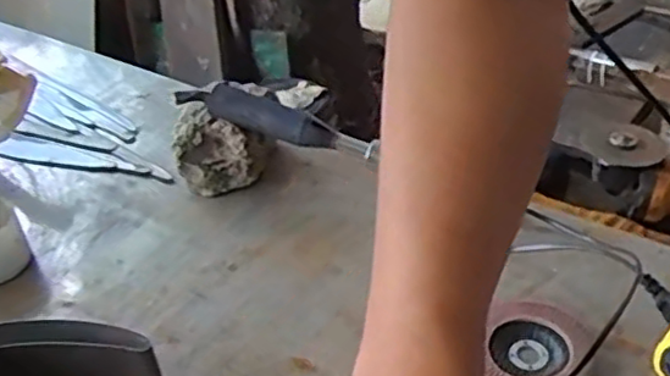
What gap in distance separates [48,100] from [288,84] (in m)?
0.892

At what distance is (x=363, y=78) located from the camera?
1.971m

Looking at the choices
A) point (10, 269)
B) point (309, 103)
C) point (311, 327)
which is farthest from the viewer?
point (309, 103)

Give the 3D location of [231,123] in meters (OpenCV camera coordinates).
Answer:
(-0.098, -0.061, 0.722)

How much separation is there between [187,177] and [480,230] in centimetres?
43.8

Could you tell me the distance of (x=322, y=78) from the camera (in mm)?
1811

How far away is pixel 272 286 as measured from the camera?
2.107 ft

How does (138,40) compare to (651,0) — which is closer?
(651,0)

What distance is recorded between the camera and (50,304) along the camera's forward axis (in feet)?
2.102

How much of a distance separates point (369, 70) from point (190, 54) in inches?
19.07

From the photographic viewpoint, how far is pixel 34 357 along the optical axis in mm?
542

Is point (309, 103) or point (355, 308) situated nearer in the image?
point (355, 308)

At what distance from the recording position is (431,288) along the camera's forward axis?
327 mm

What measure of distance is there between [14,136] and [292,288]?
14.80 inches

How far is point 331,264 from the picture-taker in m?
0.655

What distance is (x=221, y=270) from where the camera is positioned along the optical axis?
0.662m

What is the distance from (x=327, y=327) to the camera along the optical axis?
23.56 inches

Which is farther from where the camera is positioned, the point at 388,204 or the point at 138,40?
the point at 138,40

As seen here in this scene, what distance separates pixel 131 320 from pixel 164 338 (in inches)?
1.57

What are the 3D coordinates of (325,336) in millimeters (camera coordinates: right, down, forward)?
(-8, 116, 591)

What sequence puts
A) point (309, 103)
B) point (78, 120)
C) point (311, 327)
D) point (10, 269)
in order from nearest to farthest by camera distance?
1. point (311, 327)
2. point (10, 269)
3. point (78, 120)
4. point (309, 103)

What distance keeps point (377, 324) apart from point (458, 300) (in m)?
0.039

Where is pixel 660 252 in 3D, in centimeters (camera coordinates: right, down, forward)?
(26.8, 5.3, 62.7)
